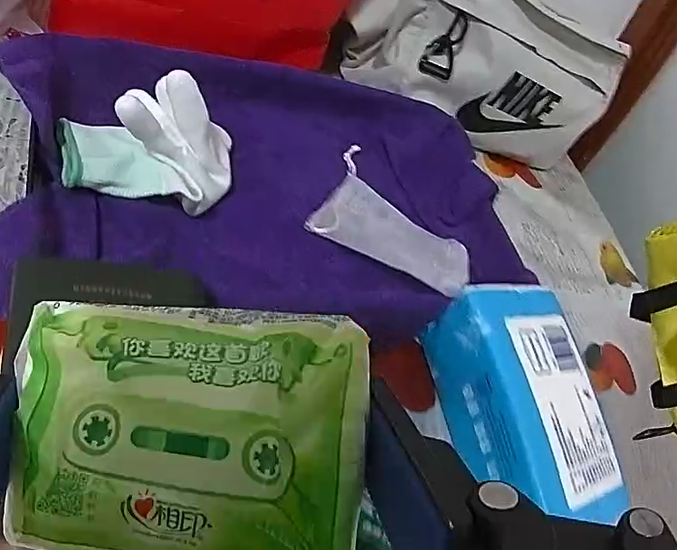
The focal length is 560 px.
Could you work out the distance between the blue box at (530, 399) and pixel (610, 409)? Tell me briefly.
Roughly 18.8 cm in a straight line.
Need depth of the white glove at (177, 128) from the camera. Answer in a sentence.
I'd say 29.5 cm.
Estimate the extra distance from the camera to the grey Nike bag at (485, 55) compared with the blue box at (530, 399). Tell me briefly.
Roughly 17.7 cm.
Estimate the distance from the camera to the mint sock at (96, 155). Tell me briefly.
28.2 cm, roughly.
